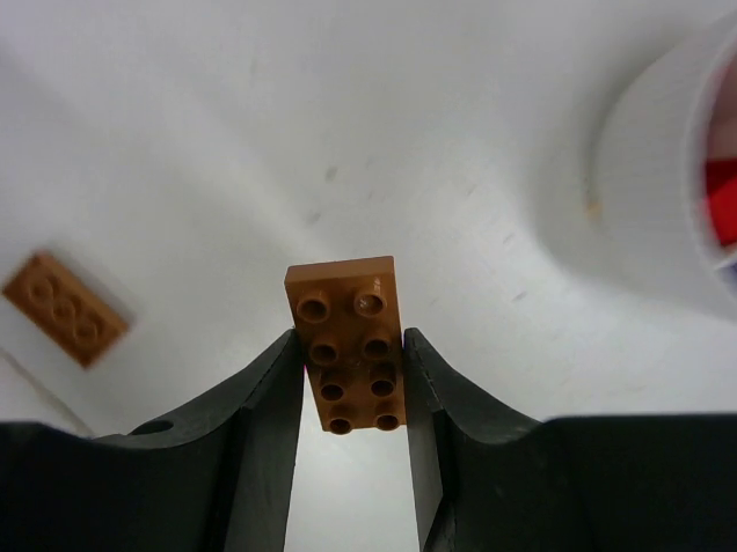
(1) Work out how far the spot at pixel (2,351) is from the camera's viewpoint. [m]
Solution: 0.26 m
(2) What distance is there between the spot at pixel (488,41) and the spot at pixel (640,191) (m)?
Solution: 0.12 m
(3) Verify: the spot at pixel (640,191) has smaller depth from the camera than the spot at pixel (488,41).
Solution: yes
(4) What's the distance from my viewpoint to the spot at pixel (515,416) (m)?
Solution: 0.08 m
